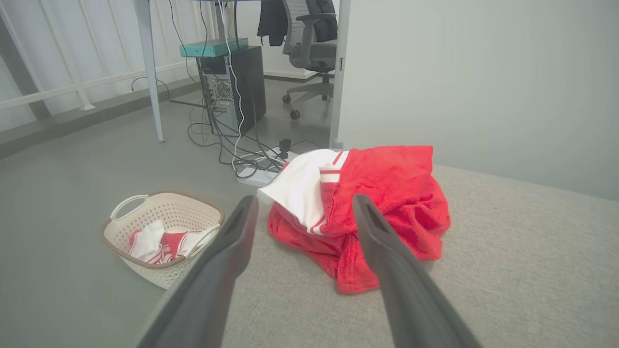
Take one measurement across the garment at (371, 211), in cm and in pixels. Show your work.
Real size: about 19.5 cm
Endpoints: (275, 238), (441, 192)
Size in the image = sqrt((441 - 275)^2 + (238 - 192)^2) = 172 px
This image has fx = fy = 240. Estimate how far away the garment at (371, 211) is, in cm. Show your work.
Depth = focal length * real size / size in the image = 240 * 19.5 / 172 = 27.2 cm
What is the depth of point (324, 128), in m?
1.65
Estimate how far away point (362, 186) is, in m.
0.24
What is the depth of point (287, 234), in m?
0.26
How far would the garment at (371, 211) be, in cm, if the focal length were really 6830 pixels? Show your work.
Depth = focal length * real size / size in the image = 6830 * 19.5 / 172 = 774.3 cm
